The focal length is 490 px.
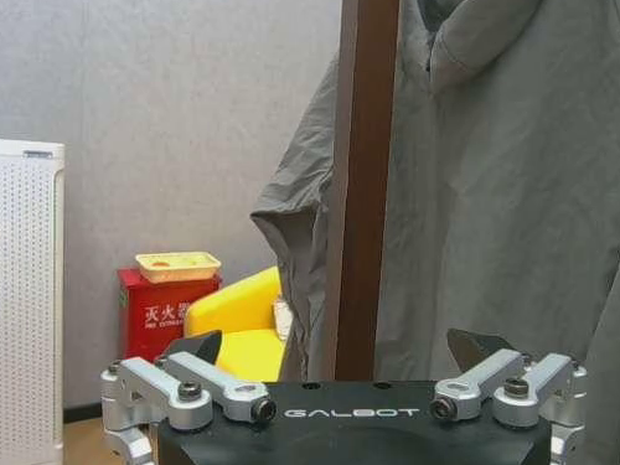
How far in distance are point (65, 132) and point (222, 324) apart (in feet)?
2.705

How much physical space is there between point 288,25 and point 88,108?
2.758 feet

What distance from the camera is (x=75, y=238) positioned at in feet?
5.434

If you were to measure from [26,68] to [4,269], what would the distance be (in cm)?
66.7

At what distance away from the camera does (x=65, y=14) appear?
1543mm

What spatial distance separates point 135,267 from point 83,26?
0.834 meters

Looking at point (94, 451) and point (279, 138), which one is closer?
point (94, 451)

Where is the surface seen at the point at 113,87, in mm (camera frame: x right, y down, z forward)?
(-669, -494, 1656)

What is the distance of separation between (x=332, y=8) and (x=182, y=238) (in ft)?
3.685

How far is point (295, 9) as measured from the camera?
195.4 centimetres

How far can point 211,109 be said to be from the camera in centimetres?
185.1

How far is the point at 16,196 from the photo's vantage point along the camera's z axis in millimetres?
1242

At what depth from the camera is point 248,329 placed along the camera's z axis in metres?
1.700

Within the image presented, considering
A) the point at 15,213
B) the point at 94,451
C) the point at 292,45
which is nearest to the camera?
the point at 15,213

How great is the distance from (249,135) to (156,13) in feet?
1.791

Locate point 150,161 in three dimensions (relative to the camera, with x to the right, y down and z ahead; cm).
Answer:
(-57.4, -25.5, 176.1)

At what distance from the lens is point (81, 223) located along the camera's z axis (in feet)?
5.475

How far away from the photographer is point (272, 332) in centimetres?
170.1

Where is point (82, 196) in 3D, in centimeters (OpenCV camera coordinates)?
(-77.4, -12.2, 165.9)

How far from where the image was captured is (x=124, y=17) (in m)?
1.636

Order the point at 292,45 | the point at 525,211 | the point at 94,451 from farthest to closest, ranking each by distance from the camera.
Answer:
the point at 292,45 → the point at 94,451 → the point at 525,211

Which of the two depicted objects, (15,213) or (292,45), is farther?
(292,45)

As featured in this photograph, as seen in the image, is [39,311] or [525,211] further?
[39,311]
